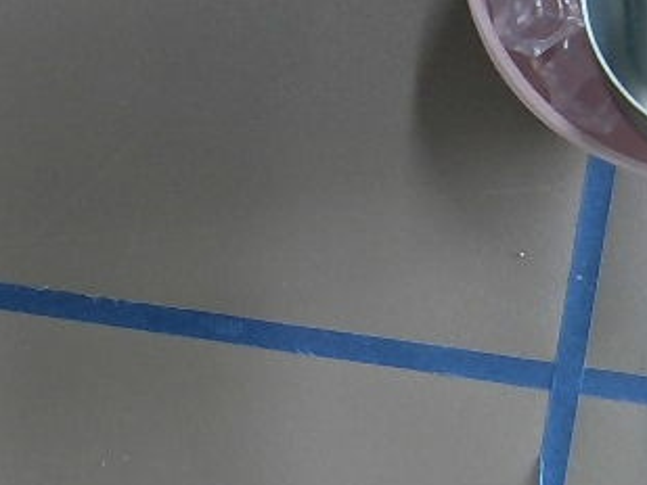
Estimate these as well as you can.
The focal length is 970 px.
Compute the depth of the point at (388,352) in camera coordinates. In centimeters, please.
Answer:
34.0 centimeters or so.
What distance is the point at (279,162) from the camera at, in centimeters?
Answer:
That's 34.3 centimeters.
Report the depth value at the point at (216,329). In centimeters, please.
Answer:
About 34.1 centimeters from the camera.
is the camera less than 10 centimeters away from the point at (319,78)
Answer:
no
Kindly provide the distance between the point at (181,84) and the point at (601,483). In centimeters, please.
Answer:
It's about 20.4 centimeters.
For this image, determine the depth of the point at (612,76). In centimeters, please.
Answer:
Maybe 24.6 centimeters.
